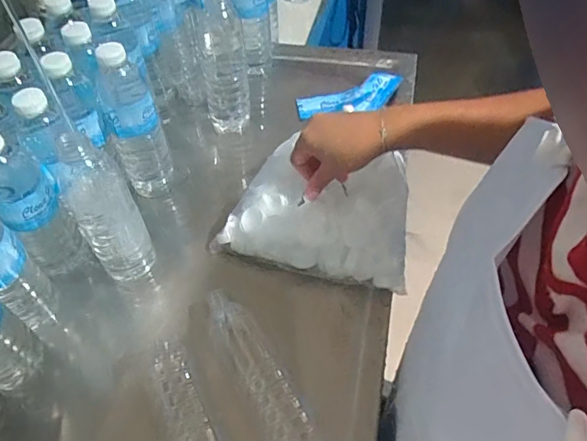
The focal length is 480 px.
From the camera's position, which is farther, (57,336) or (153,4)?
(153,4)

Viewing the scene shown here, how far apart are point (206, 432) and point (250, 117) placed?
465mm

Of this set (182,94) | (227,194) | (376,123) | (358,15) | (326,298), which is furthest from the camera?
(358,15)

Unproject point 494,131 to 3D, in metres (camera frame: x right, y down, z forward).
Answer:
(0.197, -0.087, 0.485)

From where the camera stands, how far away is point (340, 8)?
5.091ft

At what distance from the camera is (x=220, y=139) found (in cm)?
73.4

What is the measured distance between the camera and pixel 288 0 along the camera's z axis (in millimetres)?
1029

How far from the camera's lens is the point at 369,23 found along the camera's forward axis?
5.676ft

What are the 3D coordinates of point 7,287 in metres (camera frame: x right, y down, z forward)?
(-0.280, 0.065, 0.458)

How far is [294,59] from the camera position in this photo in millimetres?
837

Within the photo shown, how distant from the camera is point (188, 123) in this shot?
0.76m

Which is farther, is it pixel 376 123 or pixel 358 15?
pixel 358 15

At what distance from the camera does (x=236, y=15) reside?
709mm

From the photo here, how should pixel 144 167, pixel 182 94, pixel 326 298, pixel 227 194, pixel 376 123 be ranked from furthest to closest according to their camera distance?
pixel 182 94 > pixel 227 194 > pixel 144 167 > pixel 326 298 > pixel 376 123

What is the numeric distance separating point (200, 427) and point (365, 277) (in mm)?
234

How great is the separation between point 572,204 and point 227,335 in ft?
1.19

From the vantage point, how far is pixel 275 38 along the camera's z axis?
90.2 cm

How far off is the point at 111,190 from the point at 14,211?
0.334ft

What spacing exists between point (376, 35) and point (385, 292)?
1.48 metres

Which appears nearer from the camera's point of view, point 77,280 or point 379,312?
point 379,312

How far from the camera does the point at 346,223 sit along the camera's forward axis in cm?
54.3

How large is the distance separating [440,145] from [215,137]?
0.36 metres

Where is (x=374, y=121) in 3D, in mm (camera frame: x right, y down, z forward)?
(85, -104, 509)
